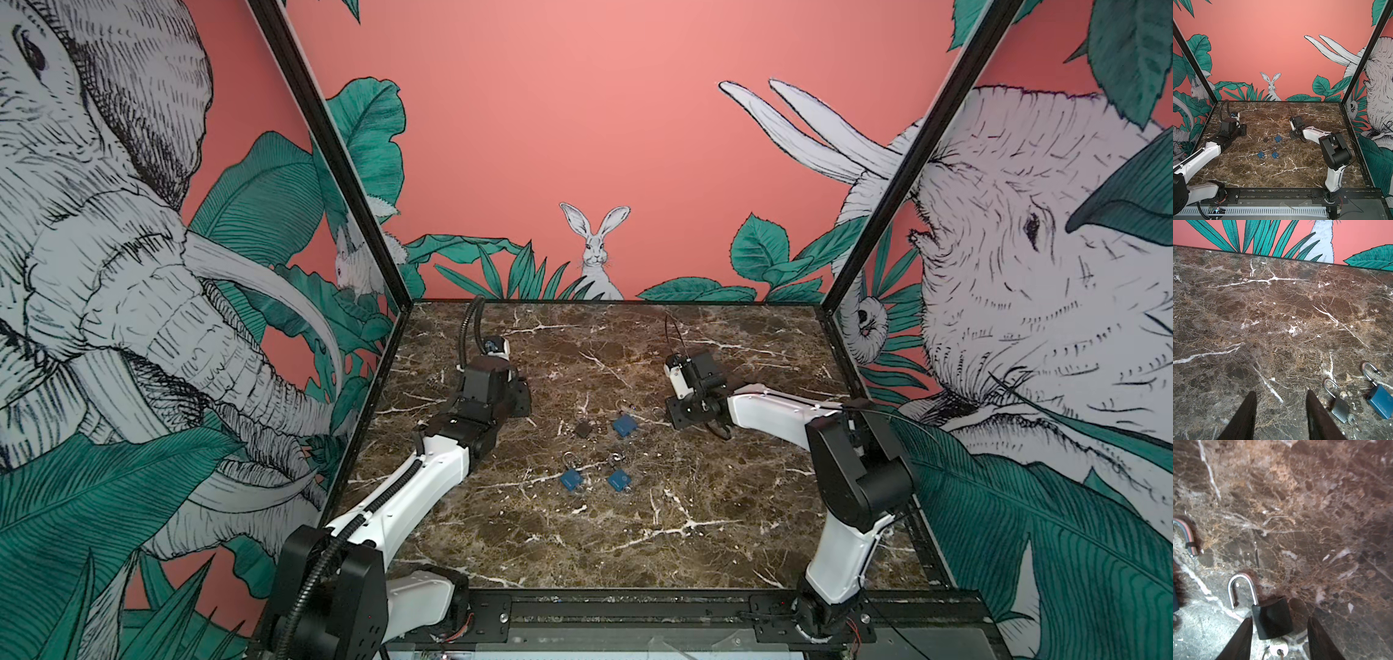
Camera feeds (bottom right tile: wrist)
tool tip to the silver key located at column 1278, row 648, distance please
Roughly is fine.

Approximately 0.04 metres.

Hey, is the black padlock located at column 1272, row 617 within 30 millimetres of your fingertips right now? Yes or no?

Yes.

